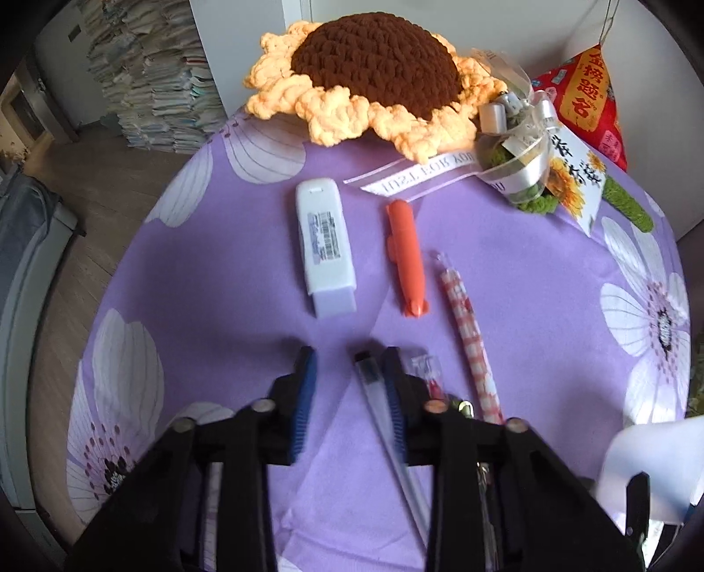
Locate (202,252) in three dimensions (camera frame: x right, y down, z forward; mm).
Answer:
(-91, -21, 144)

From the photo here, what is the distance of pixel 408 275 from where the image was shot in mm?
130

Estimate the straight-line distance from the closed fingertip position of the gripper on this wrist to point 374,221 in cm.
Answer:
7.6

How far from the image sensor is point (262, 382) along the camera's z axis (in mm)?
119

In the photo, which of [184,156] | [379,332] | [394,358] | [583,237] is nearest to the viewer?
[394,358]

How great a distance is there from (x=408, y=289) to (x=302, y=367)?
0.203 ft

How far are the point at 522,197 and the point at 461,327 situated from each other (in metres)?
0.089

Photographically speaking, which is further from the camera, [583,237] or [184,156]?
[184,156]

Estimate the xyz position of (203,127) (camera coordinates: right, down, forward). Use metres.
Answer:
(-0.518, -0.552, 0.704)

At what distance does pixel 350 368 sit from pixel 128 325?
0.467 feet

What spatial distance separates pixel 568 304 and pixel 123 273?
0.302 metres

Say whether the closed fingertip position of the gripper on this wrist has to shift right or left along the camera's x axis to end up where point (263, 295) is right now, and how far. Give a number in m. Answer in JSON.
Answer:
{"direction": "left", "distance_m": 0.047}

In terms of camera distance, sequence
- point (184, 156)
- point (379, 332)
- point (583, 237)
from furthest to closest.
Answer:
1. point (184, 156)
2. point (583, 237)
3. point (379, 332)

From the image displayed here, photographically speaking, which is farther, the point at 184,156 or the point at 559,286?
the point at 184,156

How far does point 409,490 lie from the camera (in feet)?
0.330

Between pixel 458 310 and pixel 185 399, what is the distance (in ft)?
0.490

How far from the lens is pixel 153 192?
80.9cm

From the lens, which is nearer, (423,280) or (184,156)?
(423,280)

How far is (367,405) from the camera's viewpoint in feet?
0.383

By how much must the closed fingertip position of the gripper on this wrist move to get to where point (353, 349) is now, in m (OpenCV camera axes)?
(0.000, -0.006, -0.005)

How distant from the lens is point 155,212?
15.6 cm

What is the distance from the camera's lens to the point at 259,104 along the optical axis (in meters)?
0.128

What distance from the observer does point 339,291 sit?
123mm

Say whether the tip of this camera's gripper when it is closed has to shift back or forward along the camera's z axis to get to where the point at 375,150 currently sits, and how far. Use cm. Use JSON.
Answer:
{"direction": "forward", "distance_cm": 4.1}

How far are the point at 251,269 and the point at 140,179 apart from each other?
4.032ft

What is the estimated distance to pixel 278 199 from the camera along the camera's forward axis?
15.7 centimetres

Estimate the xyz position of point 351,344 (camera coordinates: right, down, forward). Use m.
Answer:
(-0.001, 0.027, 0.127)
